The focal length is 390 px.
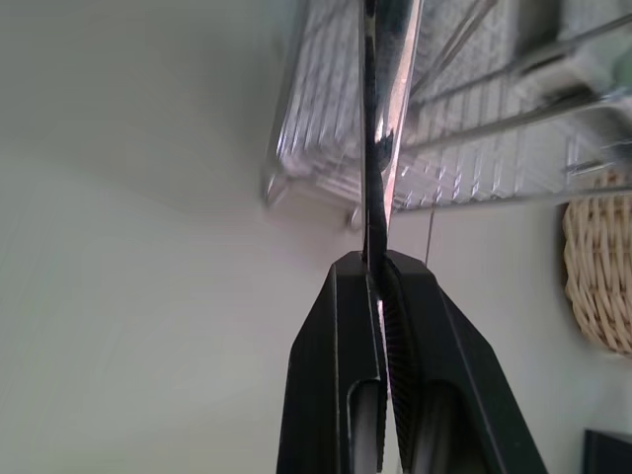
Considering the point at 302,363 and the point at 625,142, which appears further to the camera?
the point at 625,142

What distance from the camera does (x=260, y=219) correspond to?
0.629 ft

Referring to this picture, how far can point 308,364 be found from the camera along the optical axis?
0.203ft

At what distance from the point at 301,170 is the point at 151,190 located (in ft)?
0.221

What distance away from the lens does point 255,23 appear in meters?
0.191

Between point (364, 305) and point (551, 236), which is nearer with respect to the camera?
point (364, 305)

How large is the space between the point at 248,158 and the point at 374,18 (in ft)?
0.372

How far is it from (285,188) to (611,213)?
0.273 meters

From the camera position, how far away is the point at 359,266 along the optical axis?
0.274ft

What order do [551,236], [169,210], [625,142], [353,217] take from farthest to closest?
1. [551,236]
2. [353,217]
3. [169,210]
4. [625,142]

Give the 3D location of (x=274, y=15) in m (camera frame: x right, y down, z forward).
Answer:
(-0.019, -0.113, 0.198)

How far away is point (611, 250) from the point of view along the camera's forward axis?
0.307 meters

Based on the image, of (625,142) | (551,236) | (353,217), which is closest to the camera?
(625,142)

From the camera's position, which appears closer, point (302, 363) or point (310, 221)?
point (302, 363)

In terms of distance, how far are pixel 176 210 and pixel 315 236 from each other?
2.97 inches

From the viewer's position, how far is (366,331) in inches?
2.55

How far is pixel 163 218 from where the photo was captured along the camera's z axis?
0.537ft

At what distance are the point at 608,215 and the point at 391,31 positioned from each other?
0.313m

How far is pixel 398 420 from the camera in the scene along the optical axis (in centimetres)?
6.9

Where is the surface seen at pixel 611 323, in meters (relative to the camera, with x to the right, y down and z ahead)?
(0.265, 0.077, 0.338)

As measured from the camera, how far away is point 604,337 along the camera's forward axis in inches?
14.17

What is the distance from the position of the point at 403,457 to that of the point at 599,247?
1.073ft

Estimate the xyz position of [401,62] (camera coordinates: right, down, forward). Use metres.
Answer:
(0.021, -0.039, 0.088)
